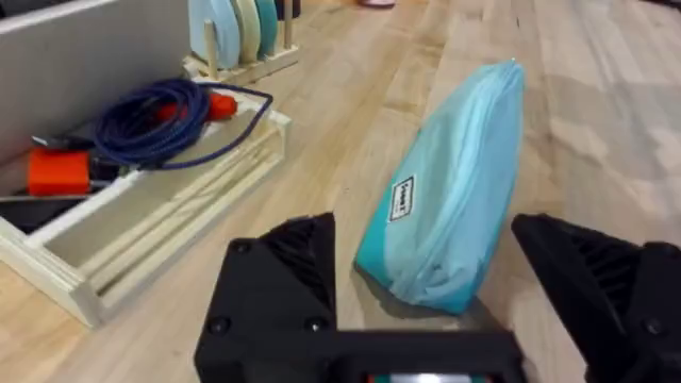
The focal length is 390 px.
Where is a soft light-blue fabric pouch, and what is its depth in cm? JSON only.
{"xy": [431, 235], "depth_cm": 19.4}
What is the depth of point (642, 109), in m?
0.483
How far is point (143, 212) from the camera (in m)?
0.250
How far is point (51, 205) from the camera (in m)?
0.226
